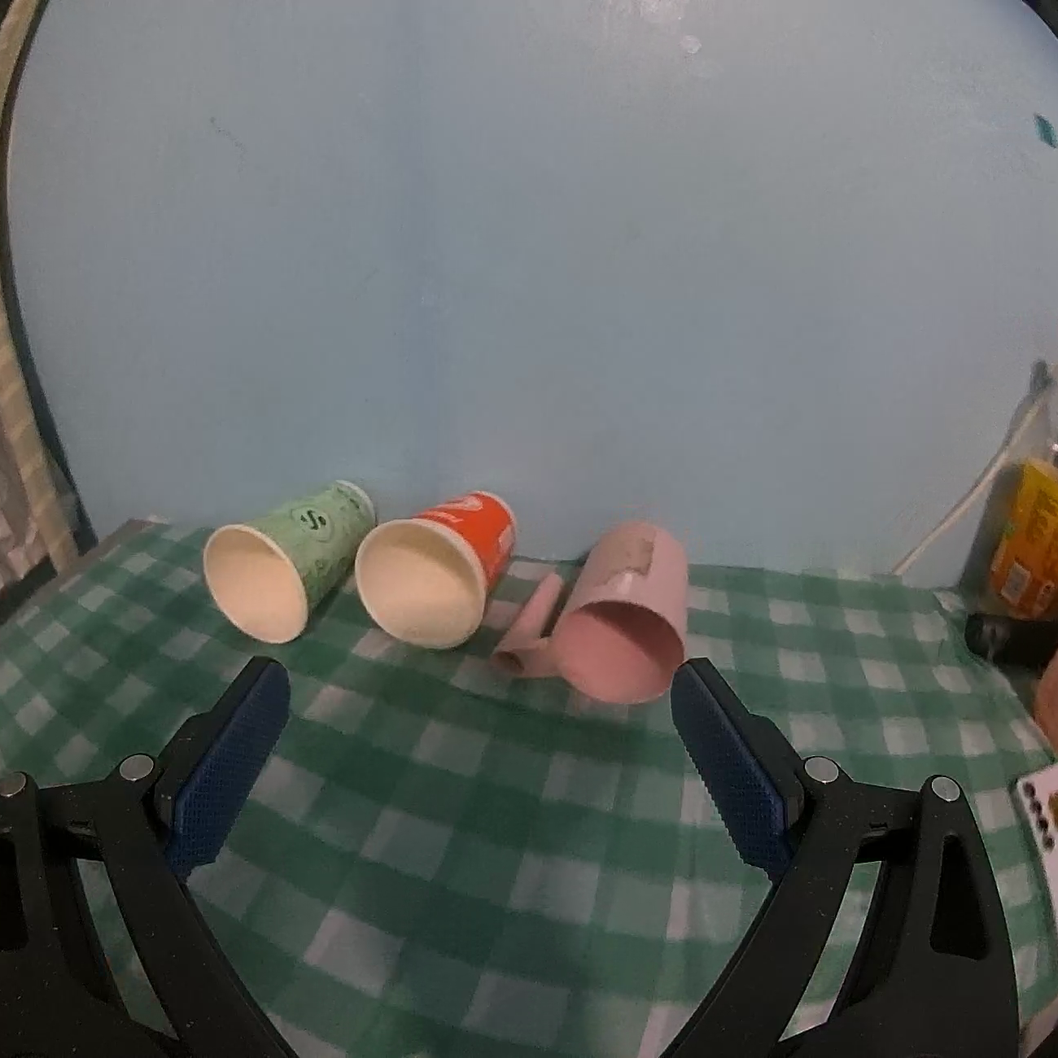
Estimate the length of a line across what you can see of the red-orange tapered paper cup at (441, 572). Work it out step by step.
True size ≈ 8.1 cm
Endpoints: (421, 514), (465, 641)
Size in pixels = √((465 − 421)² + (641 − 514)²) = 134 px
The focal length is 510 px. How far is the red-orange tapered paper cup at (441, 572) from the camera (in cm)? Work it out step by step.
Depth = focal length × true size / size in pixels = 510 × 8.1 / 134 = 30.8 cm
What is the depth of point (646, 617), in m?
0.307
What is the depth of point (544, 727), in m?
0.258
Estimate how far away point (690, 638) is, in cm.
31.2
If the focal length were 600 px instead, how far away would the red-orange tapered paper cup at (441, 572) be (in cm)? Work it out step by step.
Depth = focal length × true size / size in pixels = 600 × 8.1 / 134 = 36.3 cm
